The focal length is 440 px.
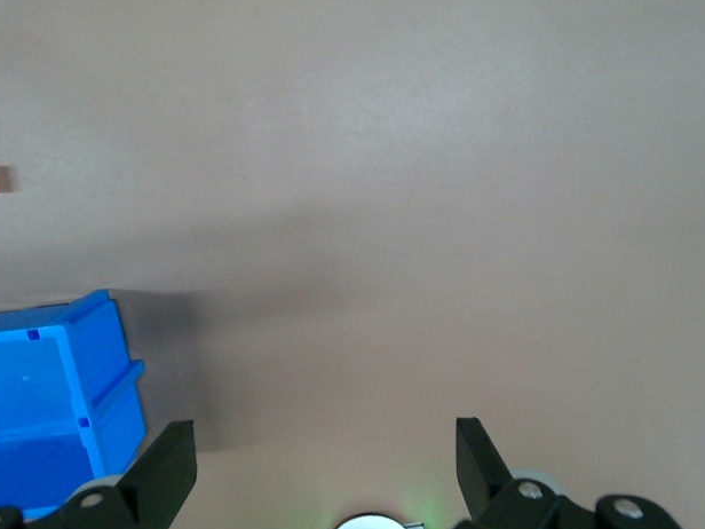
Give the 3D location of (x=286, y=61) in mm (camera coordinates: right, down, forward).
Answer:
(-85, -264, 573)

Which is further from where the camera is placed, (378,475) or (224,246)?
(378,475)

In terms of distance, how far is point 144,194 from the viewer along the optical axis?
609mm

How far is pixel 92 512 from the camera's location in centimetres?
9.9

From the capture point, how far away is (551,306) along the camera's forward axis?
660mm

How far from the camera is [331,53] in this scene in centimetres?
57.2

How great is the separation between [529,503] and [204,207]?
1.926 ft

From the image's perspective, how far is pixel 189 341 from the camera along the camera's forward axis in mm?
661

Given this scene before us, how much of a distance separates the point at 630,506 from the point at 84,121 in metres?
0.687

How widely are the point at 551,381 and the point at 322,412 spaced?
0.363m

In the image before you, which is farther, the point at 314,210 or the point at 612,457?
the point at 612,457

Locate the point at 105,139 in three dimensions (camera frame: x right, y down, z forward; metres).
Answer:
(-0.330, -0.168, 0.590)

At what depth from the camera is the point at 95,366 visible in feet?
1.858

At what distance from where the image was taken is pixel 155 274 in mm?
636

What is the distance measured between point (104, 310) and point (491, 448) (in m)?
0.614

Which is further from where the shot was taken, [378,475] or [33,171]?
[378,475]

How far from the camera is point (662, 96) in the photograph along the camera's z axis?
59.2cm

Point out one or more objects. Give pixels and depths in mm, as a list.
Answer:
- blue bin (45, 411): 674 mm
